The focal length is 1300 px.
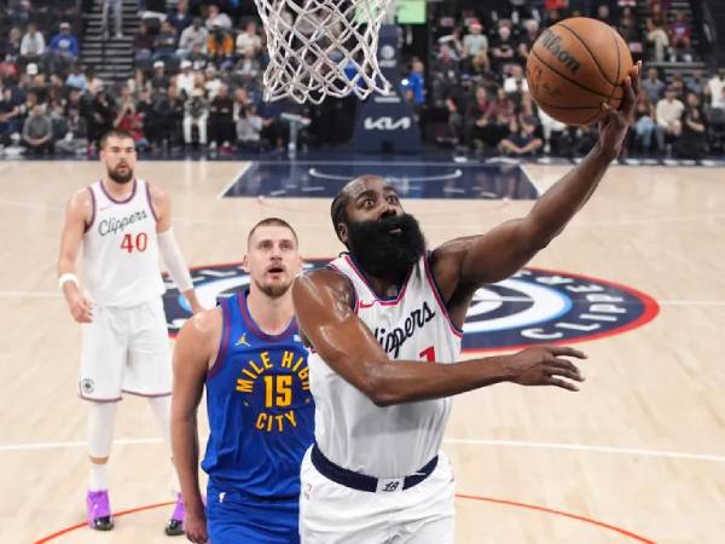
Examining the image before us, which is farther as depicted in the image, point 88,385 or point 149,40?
point 149,40

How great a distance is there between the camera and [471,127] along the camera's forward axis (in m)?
22.8

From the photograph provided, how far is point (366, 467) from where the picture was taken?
397 centimetres

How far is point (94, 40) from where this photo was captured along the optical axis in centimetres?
2688

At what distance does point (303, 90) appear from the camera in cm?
577

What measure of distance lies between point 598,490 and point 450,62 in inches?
710

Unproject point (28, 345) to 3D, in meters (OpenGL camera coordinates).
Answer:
(-2.50, -0.55, -9.72)

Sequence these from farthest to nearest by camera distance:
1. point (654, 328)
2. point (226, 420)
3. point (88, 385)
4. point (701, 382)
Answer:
point (654, 328) → point (701, 382) → point (88, 385) → point (226, 420)

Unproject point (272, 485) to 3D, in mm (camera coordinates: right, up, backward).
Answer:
(-318, -753, -4578)

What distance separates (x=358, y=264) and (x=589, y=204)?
1330 centimetres

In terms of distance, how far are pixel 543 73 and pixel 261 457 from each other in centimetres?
169

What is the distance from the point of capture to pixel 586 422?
7.97 meters

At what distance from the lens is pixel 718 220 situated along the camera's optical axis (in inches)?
616

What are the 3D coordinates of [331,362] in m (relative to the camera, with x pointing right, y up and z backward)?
(-0.09, -0.25, -3.65)

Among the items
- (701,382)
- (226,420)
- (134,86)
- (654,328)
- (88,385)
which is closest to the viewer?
(226,420)

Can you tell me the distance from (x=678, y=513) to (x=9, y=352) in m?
5.17

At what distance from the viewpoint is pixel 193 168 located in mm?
20312

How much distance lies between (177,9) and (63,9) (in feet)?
7.75

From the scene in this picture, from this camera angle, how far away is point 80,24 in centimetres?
2703

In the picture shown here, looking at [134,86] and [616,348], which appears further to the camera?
[134,86]

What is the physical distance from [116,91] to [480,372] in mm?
21056

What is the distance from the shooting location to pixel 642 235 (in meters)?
14.6

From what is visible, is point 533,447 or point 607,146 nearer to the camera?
point 607,146
